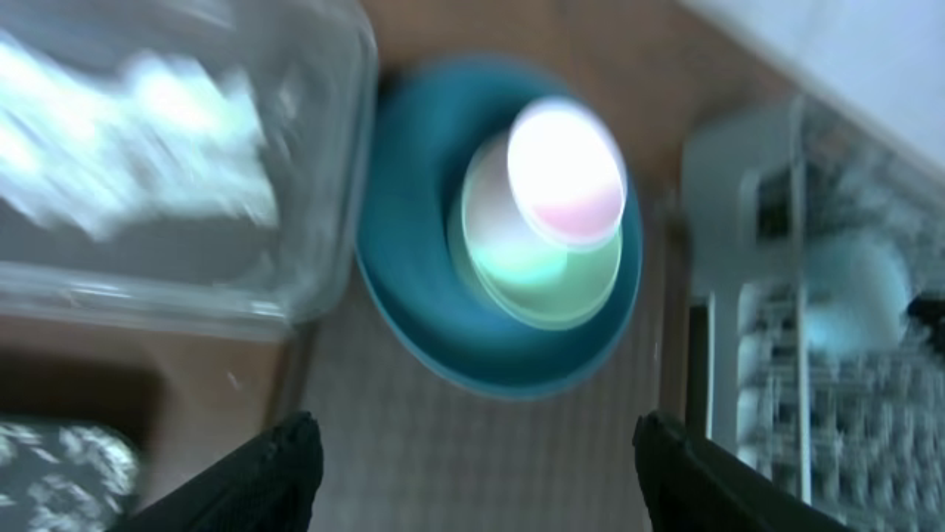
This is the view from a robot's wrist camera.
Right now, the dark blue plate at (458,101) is 0.255 metres from the gripper tips.
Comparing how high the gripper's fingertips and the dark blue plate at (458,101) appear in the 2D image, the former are lower.
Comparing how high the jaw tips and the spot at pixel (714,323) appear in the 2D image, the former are lower.
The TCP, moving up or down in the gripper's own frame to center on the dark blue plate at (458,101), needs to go 0.032 metres up.
